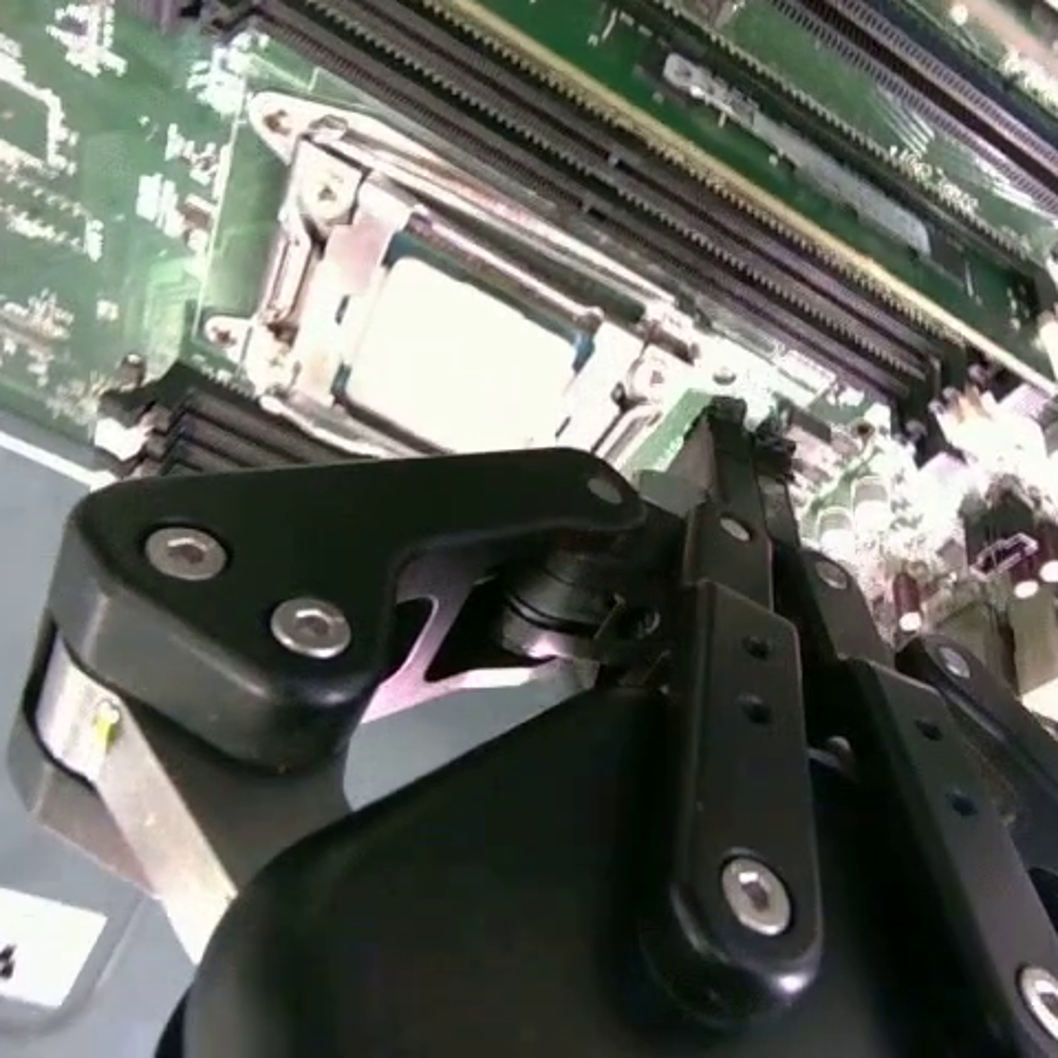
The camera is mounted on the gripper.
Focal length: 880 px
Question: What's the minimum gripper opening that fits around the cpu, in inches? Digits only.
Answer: 1.7

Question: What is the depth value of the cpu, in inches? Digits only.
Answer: 6.9

